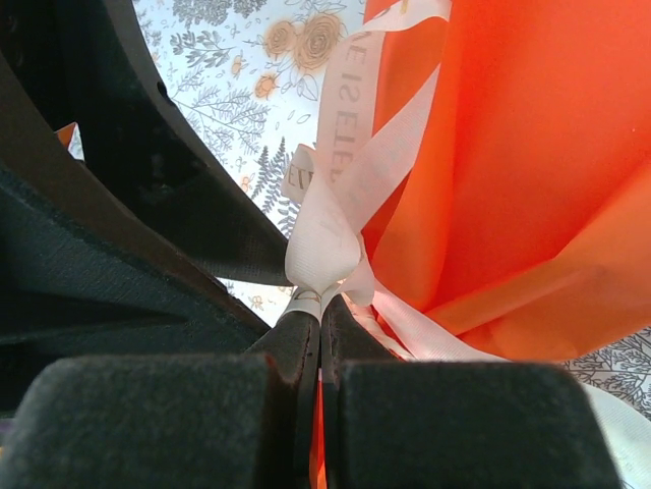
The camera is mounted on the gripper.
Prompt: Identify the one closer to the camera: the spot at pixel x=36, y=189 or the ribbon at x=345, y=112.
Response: The spot at pixel x=36, y=189.

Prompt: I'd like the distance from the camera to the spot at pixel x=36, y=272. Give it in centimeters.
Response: 9.0 centimeters.

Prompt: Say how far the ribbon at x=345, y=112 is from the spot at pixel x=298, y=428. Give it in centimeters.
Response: 15.1 centimeters.

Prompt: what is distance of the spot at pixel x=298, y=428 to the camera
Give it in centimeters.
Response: 5.4 centimeters.

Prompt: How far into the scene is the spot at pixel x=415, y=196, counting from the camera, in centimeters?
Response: 16.8 centimeters.

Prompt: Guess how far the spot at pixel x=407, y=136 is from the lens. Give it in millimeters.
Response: 166 millimeters.

